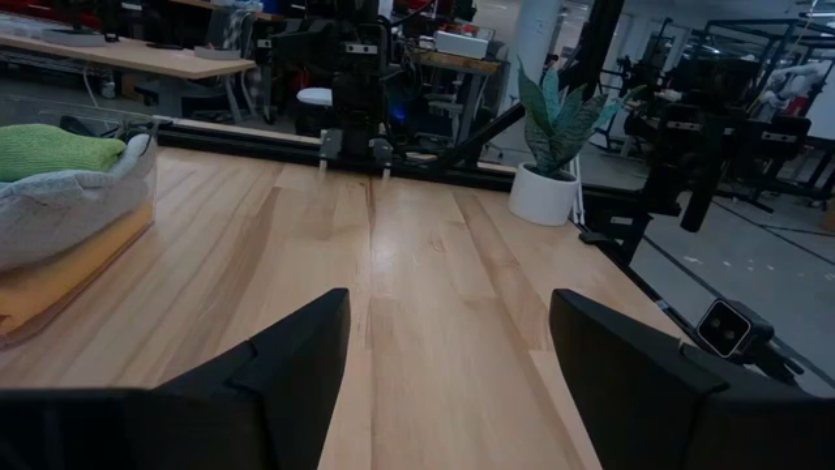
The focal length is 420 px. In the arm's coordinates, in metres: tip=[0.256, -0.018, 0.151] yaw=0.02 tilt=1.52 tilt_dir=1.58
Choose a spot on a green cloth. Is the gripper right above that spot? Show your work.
Green cloth: pixel (42, 149)
Where the gripper would land: below the picture
Gap right in the picture ≈ -0.311 m
Gap up in the picture ≈ 0.243 m
Picture right, in the arm's axes = (cos(yaw), sin(yaw)) = (cos(0.02), sin(0.02)) = (1.000, 0.020)
Picture up, in the arm's axes = (-sin(yaw), cos(yaw)) = (-0.020, 1.000)
Move = gap right × picture right + gap up × picture up = -0.311 × (1.000, 0.020) + 0.243 × (-0.020, 1.000) = (-0.316, 0.237) m
Target = tip + move = (0.256, -0.018) + (-0.316, 0.237) = (-0.060, 0.219) m
Length of the move = √((-0.316)² + 0.237²) = 0.395 m
Lined up (within 0.02 m)? 0.395 ≥ 0.02, so no
